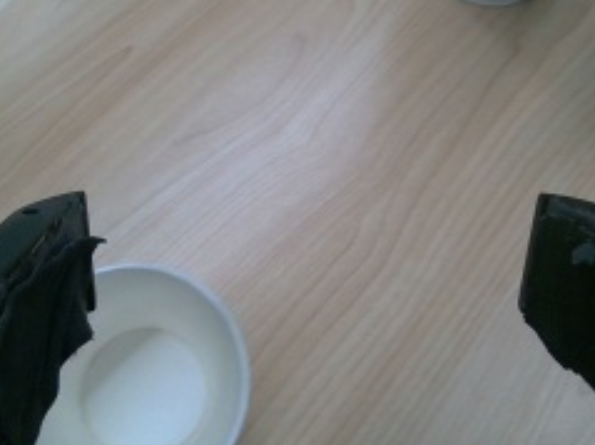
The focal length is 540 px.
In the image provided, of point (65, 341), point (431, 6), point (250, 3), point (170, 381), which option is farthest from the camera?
point (431, 6)

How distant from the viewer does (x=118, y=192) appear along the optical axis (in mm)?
254

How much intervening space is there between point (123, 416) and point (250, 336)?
0.209 ft

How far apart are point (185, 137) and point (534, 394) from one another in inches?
8.14

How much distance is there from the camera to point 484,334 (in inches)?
10.45

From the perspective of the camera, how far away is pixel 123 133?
26.4 centimetres

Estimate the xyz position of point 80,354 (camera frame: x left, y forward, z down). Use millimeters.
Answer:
(94, 227, 57)

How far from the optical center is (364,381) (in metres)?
0.247

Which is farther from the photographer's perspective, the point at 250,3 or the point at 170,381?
the point at 250,3

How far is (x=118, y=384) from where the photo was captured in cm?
22.6

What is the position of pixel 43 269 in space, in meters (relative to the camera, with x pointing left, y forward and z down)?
(0.035, 0.072, 0.007)

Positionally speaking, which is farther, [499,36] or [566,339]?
[499,36]

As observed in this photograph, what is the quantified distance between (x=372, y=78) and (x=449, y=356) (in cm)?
15.2

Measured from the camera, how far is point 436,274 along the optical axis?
27.1 cm

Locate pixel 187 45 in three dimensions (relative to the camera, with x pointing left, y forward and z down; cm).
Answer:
(6.0, 28.7, -9.6)

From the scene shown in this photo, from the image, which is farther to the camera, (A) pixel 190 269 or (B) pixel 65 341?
(A) pixel 190 269

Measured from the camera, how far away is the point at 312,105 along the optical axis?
11.40 inches

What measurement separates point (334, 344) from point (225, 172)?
3.86 inches

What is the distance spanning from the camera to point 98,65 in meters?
0.274

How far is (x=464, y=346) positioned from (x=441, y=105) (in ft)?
0.428

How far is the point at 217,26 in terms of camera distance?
11.62 inches

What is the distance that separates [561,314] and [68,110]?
24.4 centimetres

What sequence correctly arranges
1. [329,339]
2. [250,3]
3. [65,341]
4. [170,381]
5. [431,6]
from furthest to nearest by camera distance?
[431,6], [250,3], [329,339], [170,381], [65,341]
